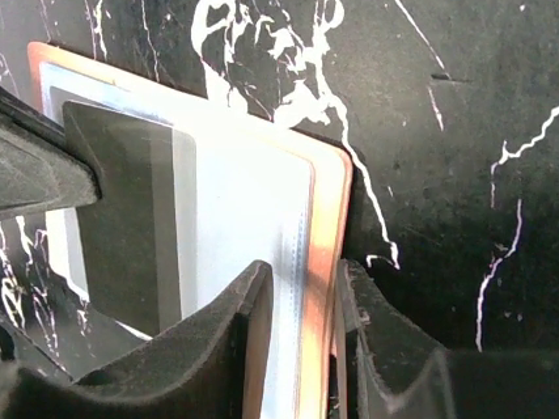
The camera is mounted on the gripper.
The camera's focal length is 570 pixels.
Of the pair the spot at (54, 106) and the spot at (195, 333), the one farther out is the spot at (54, 106).
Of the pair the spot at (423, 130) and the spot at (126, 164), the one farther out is the spot at (126, 164).
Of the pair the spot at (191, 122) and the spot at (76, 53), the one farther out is the spot at (76, 53).
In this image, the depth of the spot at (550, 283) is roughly 11.2 cm.
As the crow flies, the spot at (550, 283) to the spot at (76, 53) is 18.2 cm.
